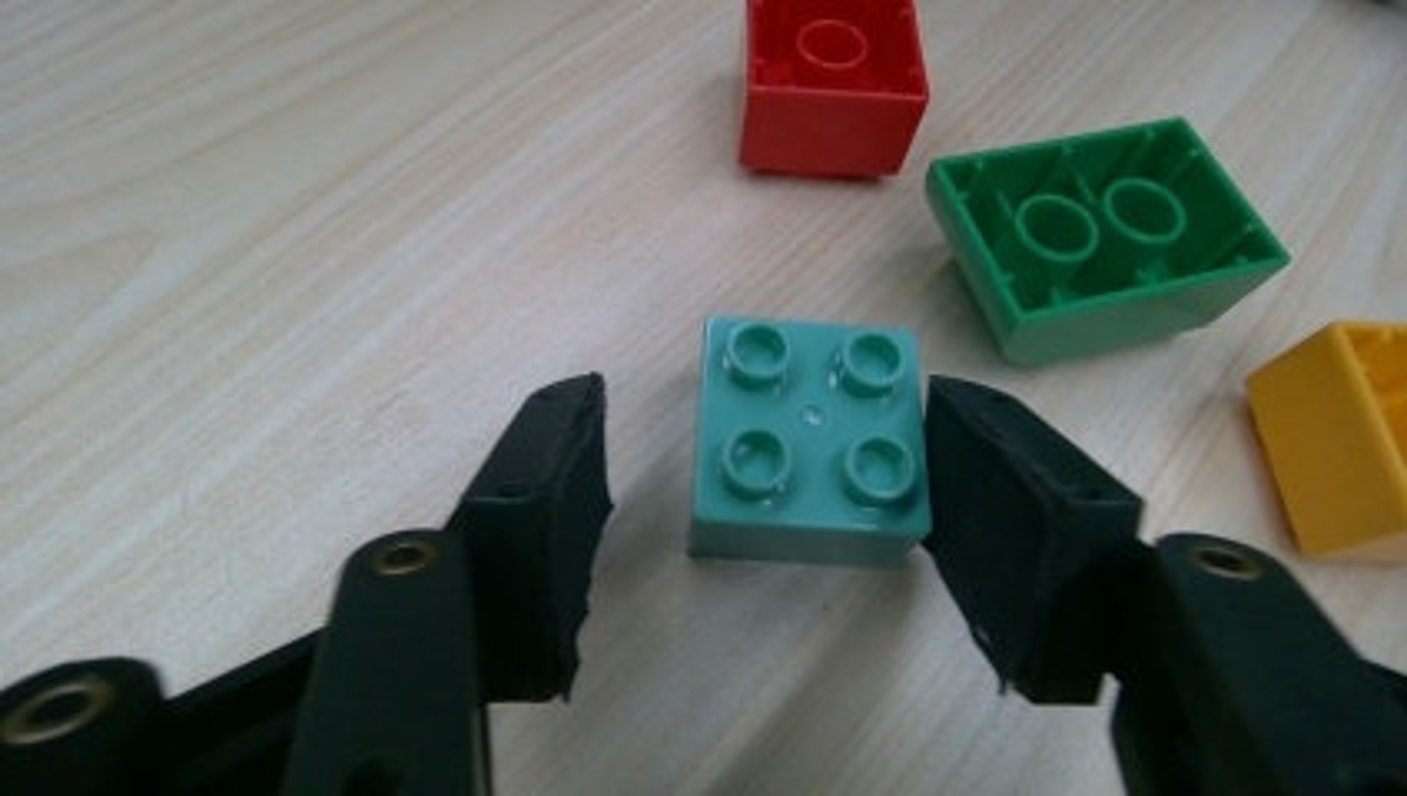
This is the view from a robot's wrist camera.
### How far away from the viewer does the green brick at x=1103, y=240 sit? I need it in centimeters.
11.8 cm

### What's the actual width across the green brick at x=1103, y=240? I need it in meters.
0.048 m

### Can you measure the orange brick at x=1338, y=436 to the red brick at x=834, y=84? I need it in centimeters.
9.8 cm

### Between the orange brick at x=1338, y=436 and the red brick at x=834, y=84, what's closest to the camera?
The orange brick

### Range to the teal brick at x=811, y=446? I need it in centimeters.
9.2 cm

